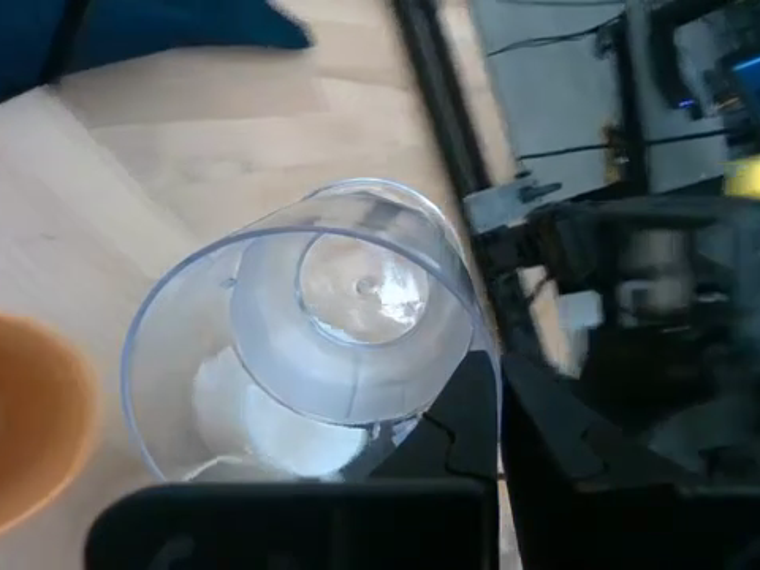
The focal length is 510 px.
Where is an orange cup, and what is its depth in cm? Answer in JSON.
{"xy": [2, 420], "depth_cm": 24.4}
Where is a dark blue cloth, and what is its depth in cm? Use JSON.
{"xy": [111, 38], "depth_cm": 32.8}
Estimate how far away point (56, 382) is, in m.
0.206
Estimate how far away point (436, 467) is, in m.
0.061
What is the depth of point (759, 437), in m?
0.170
